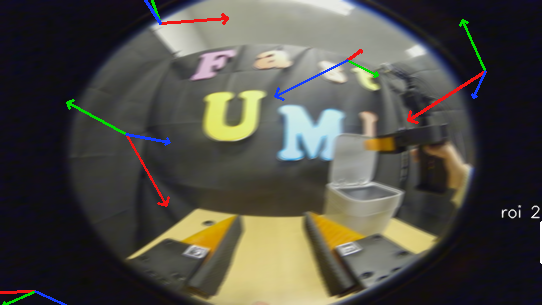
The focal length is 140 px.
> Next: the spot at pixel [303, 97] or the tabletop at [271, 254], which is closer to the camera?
tabletop at [271, 254]
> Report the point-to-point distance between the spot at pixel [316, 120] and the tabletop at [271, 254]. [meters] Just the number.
0.810
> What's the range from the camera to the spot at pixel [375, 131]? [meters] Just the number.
0.795
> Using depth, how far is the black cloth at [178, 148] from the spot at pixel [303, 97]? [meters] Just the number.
0.857
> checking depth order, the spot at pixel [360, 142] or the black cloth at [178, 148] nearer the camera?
spot at pixel [360, 142]
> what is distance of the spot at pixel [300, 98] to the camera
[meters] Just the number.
0.764
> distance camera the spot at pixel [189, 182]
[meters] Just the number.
0.687
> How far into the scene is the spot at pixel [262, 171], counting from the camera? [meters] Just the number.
0.710
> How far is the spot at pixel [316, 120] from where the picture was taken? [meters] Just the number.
0.763
